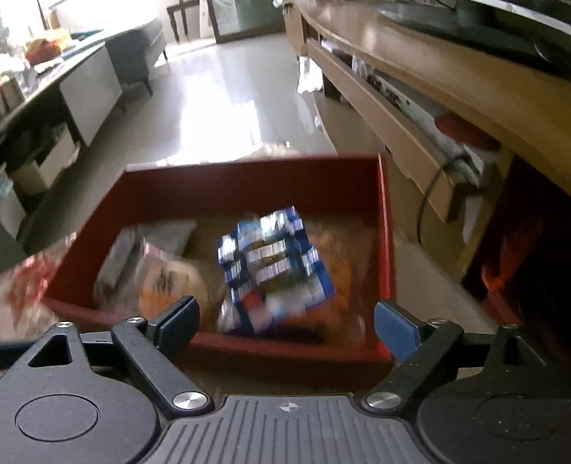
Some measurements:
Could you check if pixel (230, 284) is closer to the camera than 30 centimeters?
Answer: yes
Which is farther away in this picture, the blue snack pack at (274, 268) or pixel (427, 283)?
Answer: pixel (427, 283)
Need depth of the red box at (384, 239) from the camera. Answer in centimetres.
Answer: 21.8
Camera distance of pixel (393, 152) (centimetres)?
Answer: 41.8
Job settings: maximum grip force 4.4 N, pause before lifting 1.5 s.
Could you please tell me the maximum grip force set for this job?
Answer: 4.4 N
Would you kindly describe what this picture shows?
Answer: A dark gripper reaches towards an open reddish-brown box holding several items, including a blue-and-white patterned one, with furniture and a shiny grey floor in the background.
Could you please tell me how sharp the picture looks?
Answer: Somewhat blurry
